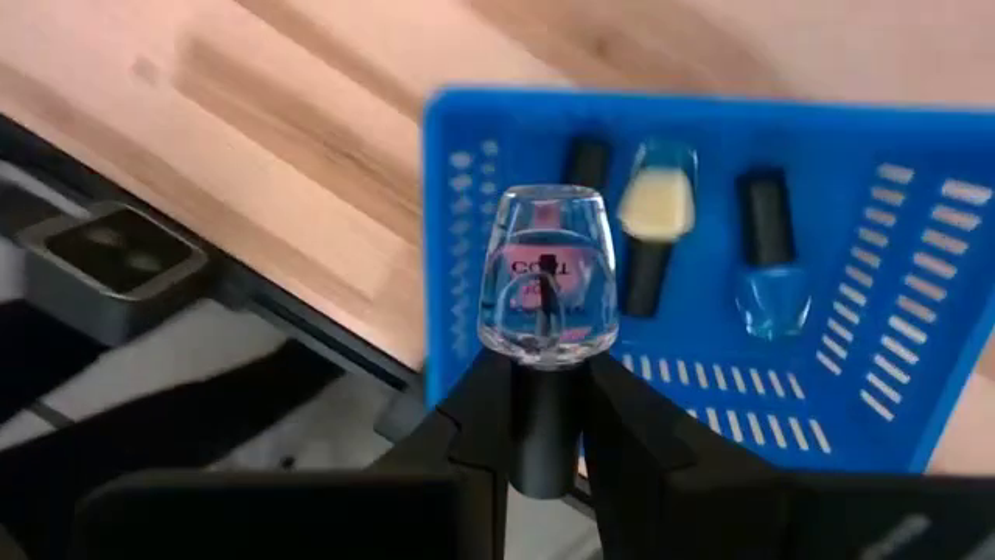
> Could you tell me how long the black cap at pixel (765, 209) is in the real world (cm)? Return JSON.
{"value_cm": 3.3}
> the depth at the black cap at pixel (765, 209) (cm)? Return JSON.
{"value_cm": 16.7}
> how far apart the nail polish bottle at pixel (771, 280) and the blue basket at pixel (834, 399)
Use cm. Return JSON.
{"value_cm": 4.9}
